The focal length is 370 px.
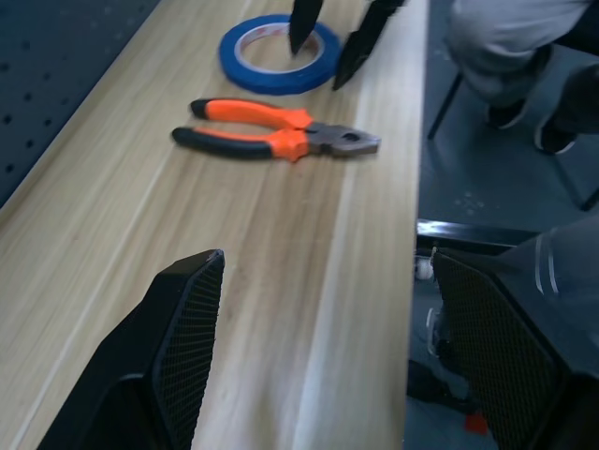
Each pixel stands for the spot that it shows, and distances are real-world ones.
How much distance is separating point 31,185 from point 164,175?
10.0 cm

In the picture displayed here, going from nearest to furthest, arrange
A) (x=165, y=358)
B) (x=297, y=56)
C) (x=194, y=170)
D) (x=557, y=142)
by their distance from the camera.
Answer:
(x=165, y=358) < (x=194, y=170) < (x=297, y=56) < (x=557, y=142)

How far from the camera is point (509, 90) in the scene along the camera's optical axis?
926 mm

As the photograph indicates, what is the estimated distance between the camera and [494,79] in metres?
0.889

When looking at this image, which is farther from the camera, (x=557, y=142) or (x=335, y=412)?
(x=557, y=142)

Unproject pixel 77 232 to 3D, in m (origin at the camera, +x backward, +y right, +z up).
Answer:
(-0.251, -0.152, -0.004)

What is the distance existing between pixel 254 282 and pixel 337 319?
0.182 ft

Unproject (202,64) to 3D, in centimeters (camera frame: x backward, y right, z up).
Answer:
(-33.9, -8.9, 14.9)

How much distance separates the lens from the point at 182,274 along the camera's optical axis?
3.20 inches

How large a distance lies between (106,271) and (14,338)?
6.1 centimetres

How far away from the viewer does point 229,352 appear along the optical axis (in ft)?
0.683

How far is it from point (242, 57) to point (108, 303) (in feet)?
0.788

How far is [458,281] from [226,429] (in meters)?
0.154

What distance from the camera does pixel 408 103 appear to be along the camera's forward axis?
0.311 meters

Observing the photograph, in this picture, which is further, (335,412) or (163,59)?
(163,59)

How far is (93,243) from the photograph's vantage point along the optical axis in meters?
0.246

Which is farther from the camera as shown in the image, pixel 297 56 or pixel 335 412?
pixel 297 56

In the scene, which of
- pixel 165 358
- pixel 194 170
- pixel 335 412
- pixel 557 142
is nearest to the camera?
pixel 165 358

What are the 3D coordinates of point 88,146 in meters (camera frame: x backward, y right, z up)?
(-0.291, -0.167, 0.063)

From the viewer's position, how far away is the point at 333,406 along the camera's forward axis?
195 millimetres

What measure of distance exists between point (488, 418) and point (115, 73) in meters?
0.377

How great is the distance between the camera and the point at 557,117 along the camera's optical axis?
1005 millimetres

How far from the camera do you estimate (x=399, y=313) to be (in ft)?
0.721
